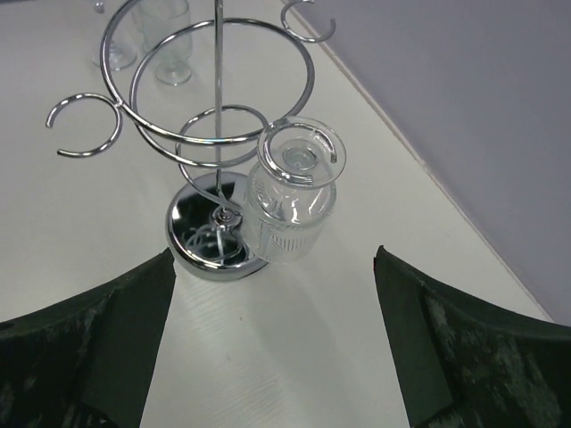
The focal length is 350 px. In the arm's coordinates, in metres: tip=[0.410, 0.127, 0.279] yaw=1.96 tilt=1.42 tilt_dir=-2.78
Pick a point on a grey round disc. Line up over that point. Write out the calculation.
Grey round disc: pixel (209, 250)
Going straight down, the gripper lands at: (239, 360)
Gap right in the picture ≈ -0.043 m
Gap up in the picture ≈ 0.116 m
Picture right, in the arm's axes = (cos(yaw), sin(yaw)) = (cos(1.96), sin(1.96)) = (-0.379, 0.925)
Picture up, in the arm's axes = (-sin(yaw), cos(yaw)) = (-0.925, -0.379)
Move = gap right × picture right + gap up × picture up = -0.043 × (-0.379, 0.925) + 0.116 × (-0.925, -0.379) = (-0.091, -0.084) m
Target = tip + move = (0.410, 0.127) + (-0.091, -0.084) = (0.319, 0.043) m
Length of the move = √((-0.091)² + (-0.084)²) = 0.124 m
Lined up already (within 0.02 m)? 0.124 ≥ 0.02, so no
